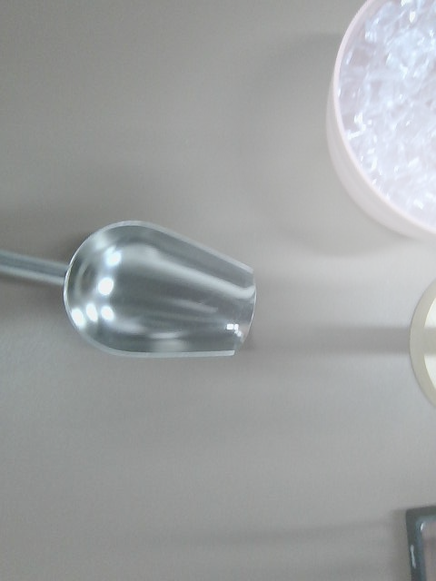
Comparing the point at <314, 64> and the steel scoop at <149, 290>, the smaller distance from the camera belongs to the steel scoop at <149, 290>.
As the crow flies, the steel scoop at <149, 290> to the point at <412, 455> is 26.0 centimetres.
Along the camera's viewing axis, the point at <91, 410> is 33.9 centimetres out.
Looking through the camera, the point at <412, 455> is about 35.5 centimetres away.
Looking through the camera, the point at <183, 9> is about 36.9 centimetres away.
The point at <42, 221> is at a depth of 34.6 centimetres.
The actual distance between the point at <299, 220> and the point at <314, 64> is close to 14.2 centimetres.
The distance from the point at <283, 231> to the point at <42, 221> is 20.2 centimetres.
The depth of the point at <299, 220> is 36.2 centimetres.
